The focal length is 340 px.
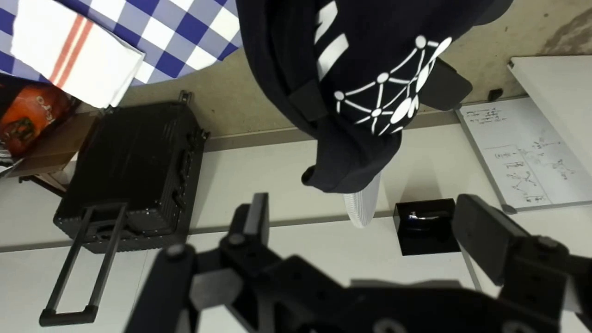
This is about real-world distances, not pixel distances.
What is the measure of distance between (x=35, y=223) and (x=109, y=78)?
4.408ft

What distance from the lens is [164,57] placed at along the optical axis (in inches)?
23.23

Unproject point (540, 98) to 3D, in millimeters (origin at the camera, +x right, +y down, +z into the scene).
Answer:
(963, -273, 1339)

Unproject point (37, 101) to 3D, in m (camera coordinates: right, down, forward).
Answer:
(-1.057, -0.271, 1.387)

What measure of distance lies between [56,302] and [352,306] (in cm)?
120.4

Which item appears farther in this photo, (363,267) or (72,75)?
(363,267)

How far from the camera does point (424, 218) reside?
1181mm

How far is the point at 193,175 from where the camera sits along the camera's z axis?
4.781 feet

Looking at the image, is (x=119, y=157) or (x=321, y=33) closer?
(x=321, y=33)

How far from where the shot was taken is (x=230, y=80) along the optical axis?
4.740 feet

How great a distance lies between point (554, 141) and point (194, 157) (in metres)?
1.518

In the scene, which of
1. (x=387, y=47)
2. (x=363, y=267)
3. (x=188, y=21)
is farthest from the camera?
(x=363, y=267)

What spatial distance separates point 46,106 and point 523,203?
1936 millimetres

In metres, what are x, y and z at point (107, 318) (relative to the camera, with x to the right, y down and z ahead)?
(-0.661, 0.531, 1.190)

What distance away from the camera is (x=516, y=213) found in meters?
1.240

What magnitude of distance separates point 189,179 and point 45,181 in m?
0.679

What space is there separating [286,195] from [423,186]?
555mm

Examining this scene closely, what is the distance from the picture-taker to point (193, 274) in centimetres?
9.8

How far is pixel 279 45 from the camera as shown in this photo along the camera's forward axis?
0.207m

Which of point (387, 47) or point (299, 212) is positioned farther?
point (299, 212)

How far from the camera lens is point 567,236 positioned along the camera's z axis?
1.166 metres

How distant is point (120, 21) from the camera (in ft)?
1.776

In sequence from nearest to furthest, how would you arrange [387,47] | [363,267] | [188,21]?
[387,47], [188,21], [363,267]
